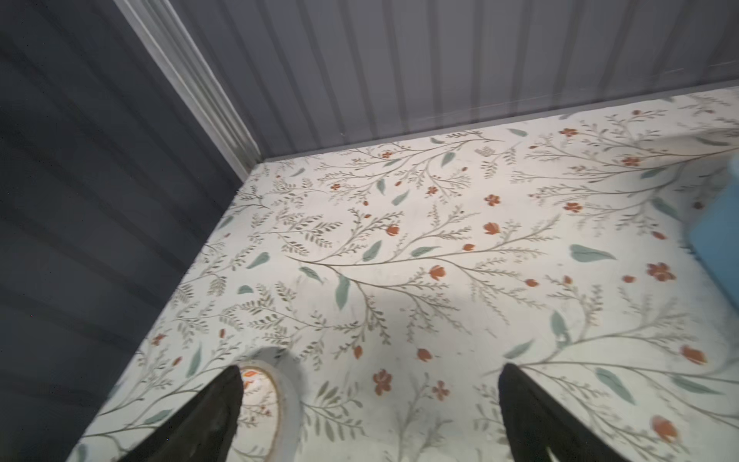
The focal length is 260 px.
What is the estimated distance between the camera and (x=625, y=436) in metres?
0.156

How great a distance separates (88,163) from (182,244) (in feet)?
0.462

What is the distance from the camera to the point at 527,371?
7.42 inches

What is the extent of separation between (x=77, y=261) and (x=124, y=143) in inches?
5.83

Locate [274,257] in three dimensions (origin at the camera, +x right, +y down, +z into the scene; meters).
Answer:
(-0.121, 0.031, 0.328)

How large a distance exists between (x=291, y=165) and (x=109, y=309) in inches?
11.89

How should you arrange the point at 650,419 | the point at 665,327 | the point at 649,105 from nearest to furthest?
the point at 650,419
the point at 665,327
the point at 649,105

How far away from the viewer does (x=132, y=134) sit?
349 mm

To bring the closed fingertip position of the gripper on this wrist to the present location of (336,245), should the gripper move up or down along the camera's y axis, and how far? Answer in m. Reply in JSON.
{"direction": "up", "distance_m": 0.035}

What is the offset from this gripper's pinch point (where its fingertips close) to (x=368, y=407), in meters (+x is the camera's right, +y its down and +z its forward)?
(0.000, 0.076, 0.106)

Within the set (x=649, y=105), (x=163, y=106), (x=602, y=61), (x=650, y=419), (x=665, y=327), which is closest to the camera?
(x=650, y=419)

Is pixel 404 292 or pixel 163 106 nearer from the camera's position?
pixel 404 292

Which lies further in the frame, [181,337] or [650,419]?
[181,337]

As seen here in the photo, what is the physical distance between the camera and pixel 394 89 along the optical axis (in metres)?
0.413

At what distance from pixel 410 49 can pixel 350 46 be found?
0.290 ft

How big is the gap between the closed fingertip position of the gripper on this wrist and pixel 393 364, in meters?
0.133

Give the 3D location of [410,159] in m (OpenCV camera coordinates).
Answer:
(0.059, -0.098, 0.381)

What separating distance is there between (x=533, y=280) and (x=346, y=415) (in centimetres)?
18.9

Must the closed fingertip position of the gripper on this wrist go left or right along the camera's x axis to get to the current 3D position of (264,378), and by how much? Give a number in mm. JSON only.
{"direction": "left", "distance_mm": 95}

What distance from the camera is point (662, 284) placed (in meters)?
0.201

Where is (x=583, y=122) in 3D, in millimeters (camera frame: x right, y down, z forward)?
(276, -132, 335)

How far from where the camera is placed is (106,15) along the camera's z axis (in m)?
0.330

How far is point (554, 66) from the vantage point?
0.360 metres

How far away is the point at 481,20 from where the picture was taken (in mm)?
336

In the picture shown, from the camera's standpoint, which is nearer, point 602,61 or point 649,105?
point 649,105

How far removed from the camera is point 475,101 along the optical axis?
410 mm

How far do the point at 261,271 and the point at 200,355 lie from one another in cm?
9.9
